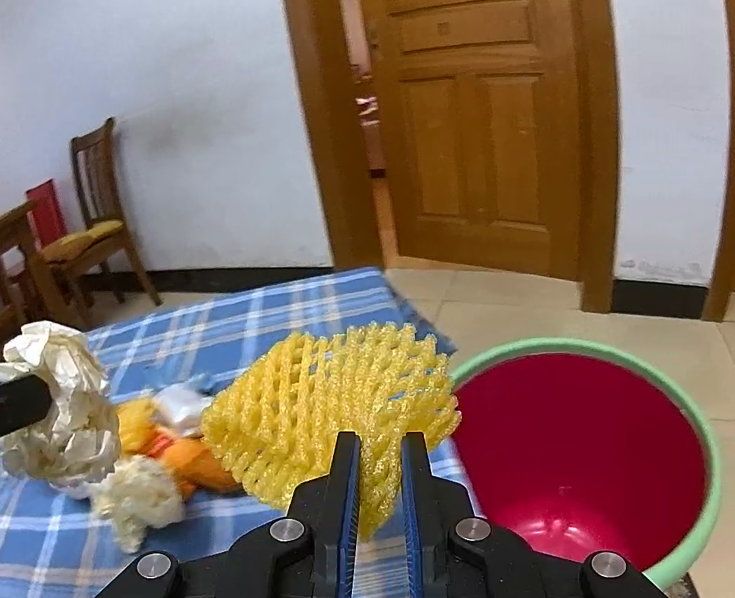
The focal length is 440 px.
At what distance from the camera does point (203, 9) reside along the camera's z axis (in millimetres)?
1260

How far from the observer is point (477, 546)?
0.067 m

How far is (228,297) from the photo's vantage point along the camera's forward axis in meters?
0.525

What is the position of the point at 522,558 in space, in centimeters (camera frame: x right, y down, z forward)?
(2.7, 4.5, 6.3)

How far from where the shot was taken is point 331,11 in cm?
126.4

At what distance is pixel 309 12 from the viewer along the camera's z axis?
1166mm

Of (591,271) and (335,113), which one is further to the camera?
(335,113)

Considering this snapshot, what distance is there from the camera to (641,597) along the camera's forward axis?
47 millimetres

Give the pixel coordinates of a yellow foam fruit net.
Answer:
(329, 414)

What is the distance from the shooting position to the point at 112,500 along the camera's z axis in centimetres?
21.0

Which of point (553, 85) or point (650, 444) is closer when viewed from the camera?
point (650, 444)

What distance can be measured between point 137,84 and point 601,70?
67.21 inches

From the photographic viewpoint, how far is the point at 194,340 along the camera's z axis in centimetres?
44.7

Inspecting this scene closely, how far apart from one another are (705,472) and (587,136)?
3.918 ft

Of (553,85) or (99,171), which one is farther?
(99,171)

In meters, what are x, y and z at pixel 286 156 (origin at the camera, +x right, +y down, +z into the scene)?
(-0.288, -0.505, 1.470)

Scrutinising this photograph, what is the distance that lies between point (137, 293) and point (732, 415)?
256.8 cm

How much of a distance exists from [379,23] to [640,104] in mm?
991
